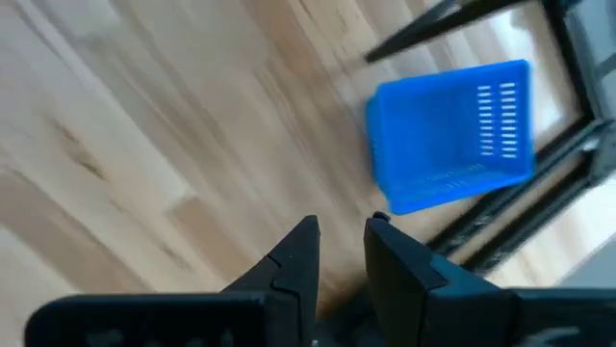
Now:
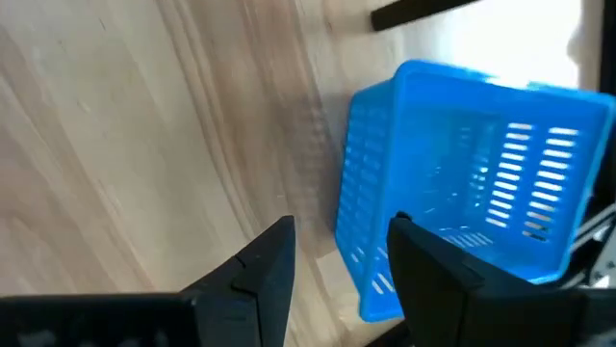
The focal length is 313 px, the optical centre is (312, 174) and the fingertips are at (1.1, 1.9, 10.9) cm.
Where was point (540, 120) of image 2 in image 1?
[490, 82]
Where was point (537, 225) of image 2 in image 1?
[509, 148]
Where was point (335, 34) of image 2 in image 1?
[349, 73]
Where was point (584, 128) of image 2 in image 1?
[517, 80]
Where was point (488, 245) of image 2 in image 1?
[481, 169]
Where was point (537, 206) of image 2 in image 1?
[506, 136]
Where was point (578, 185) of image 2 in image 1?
[523, 116]
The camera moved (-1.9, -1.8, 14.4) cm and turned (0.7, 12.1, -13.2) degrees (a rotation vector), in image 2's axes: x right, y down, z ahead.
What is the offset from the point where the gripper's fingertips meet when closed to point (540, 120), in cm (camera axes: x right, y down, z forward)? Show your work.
In image 1: (490, 82)
Lens distortion: small
With the camera's turn undone = (490, 82) rotated by (-0.7, -12.1, 13.2) degrees = (425, 126)
Disparity in x = 425 - 540 = -115 px
Pixels from centre = 425 - 312 = 113 px
Depth = (focal length * move right - pixels from centre * move ahead) / disparity = (313 * (-1.9) - 113 * 14.4) / (-115) = (-594.7 - 1627.2) / (-115) = -2221.9 / (-115) = 19.3 cm
Right of the camera: about 14.2 cm
Down from the camera: about -3.4 cm
From the fingertips = (right, down, depth) - fingertips = (14.2, -3.4, 19.3) - (1.1, 1.9, 10.9) = (13.1, -5.3, 8.4) cm
Between the fingers? no
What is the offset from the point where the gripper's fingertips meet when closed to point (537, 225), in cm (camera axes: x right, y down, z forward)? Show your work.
In image 1: (509, 148)
Lens distortion: small
With the camera's turn undone = (509, 148) rotated by (-0.7, -12.1, 13.2) degrees = (427, 188)
Disparity in x = 427 - 537 = -110 px
Pixels from centre = 427 - 312 = 115 px
Depth = (focal length * move right - pixels from centre * move ahead) / disparity = (313 * (-1.9) - 115 * 14.4) / (-110) = (-594.7 - 1656) / (-110) = -2250.7 / (-110) = 20.5 cm
Right of the camera: about 14.9 cm
Down from the camera: about 3.3 cm
From the fingertips = (right, down, depth) - fingertips = (14.9, 3.3, 20.5) - (1.1, 1.9, 10.9) = (13.8, 1.4, 9.6) cm
Between the fingers? no
